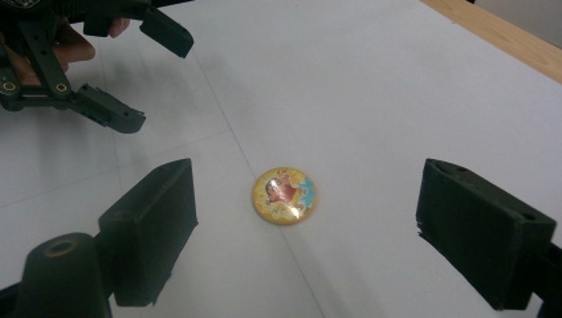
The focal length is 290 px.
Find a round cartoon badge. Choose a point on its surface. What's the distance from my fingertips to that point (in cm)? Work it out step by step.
Where the fingertips would meet: at (303, 175), depth ≈ 11.2 cm
Round cartoon badge: at (284, 195), depth ≈ 19.7 cm
Forward = object depth - fingertip depth = 19.7 - 11.2 = 8.5 cm
Right of the fingertips ≈ -0.6 cm
Down from the fingertips ≈ 1.9 cm
Total distance = √(forward² + right² + down²) = √(8.5² + (-0.6)² + 1.9²) = 8.7 cm
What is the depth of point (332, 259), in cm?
17.6
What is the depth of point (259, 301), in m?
0.163
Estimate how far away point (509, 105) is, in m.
0.255
